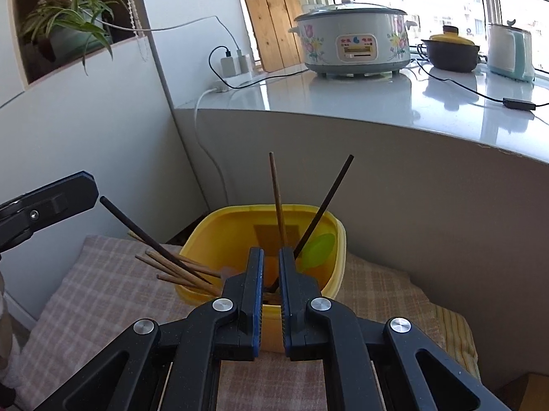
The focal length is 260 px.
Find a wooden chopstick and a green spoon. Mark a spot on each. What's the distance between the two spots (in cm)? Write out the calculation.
Wooden chopstick: at (281, 219), depth ~ 23.2 cm
Green spoon: at (316, 252), depth ~ 23.3 cm
Gap across the image ~ 4.6 cm
Depth gap = 23.3 - 23.2 = 0.1 cm
Distance = sqrt(gap across the image**2 + depth gap**2) = sqrt(4.6**2 + 0.1**2) = 4.6 cm
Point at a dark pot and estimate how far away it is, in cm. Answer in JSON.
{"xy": [450, 56], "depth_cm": 46.2}
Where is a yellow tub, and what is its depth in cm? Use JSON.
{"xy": [225, 235], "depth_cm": 27.0}
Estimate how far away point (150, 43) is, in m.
0.47
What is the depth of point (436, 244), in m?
0.28
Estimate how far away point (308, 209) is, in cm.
24.1
